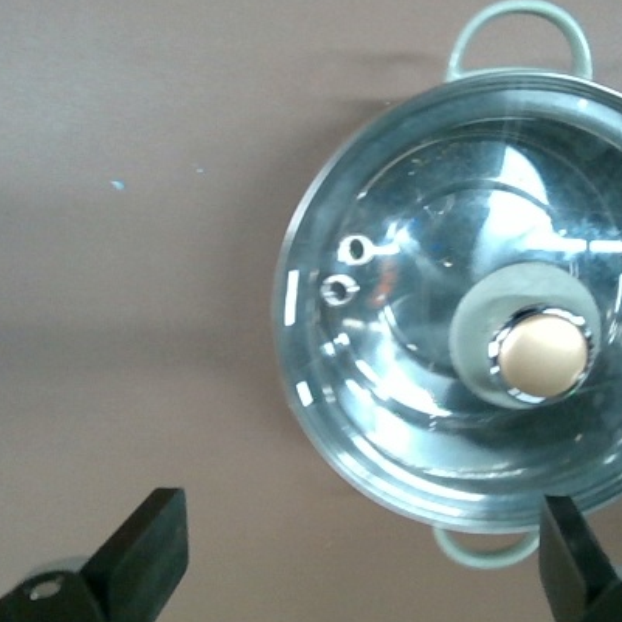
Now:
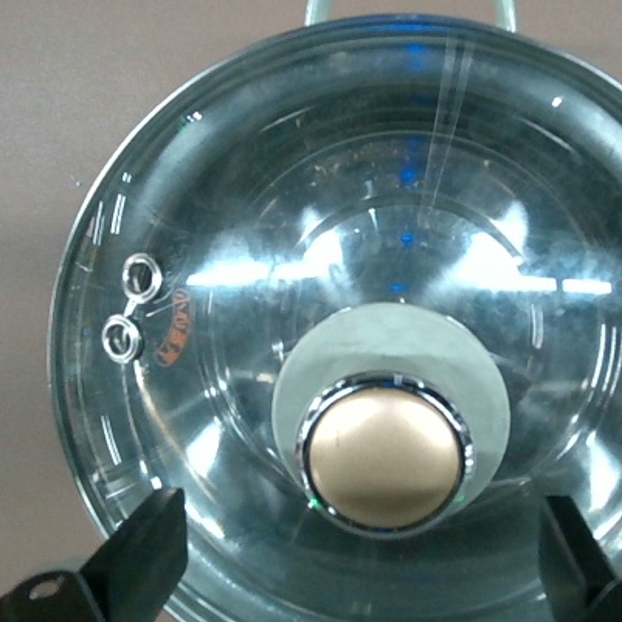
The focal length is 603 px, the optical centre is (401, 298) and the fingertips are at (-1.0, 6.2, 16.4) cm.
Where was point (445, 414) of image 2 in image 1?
[579, 329]
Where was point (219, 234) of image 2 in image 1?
[383, 216]
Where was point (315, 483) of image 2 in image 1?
[503, 375]
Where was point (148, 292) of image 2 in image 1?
[361, 259]
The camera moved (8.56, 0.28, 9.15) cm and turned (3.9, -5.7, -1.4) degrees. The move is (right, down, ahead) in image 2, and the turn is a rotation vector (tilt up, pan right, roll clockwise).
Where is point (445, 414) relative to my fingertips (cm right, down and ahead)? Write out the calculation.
In image 1: (579, 329)
Lens distortion: small
With the camera's turn undone = (579, 329) rotated by (-3.9, 5.7, 1.4) degrees = (646, 378)
Parallax in x = 646 - 445 = 201 px
Pixels from centre = 646 - 401 = 245 px
Depth = (focal length * move right - pixels from centre * move ahead) / parallax = (603 * 8.56 - 245 * 9.15) / 201 = (5161.68 - 2241.75) / 201 = 2919.93 / 201 = 14.5 cm
Right of the camera = (x - centre x) * depth / focal length = (445 - 401) * 14.5 / 603 = 1.1 cm
Down from the camera = (y - centre y) * depth / focal length = (414 - 298) * 14.5 / 603 = 2.8 cm
From the fingertips = (right, down, depth) - fingertips = (1.1, 2.8, 14.5) - (-1.0, 6.2, 16.4) = (2.1, -3.4, -1.9) cm
If I closed now, would that point be between the fingertips? no
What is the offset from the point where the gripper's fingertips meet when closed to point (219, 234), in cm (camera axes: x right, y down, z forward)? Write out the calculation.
In image 1: (383, 216)
Lens distortion: small
With the camera's turn undone = (383, 216) rotated by (-3.9, 5.7, 1.4) degrees = (444, 258)
Parallax in x = 444 - 219 = 225 px
Pixels from centre = 444 - 401 = 43 px
Depth = (focal length * move right - pixels from centre * move ahead) / parallax = (603 * 8.56 - 43 * 9.15) / 225 = (5161.68 - 393.45) / 225 = 4768.23 / 225 = 21.2 cm
Right of the camera = (x - centre x) * depth / focal length = (219 - 401) * 21.2 / 603 = -6.4 cm
Down from the camera = (y - centre y) * depth / focal length = (234 - 298) * 21.2 / 603 = -2.3 cm
From the fingertips = (right, down, depth) - fingertips = (-6.4, -2.3, 21.2) - (-1.0, 6.2, 16.4) = (-5.4, -8.5, 4.8) cm
If I closed now, would that point be between the fingertips? no
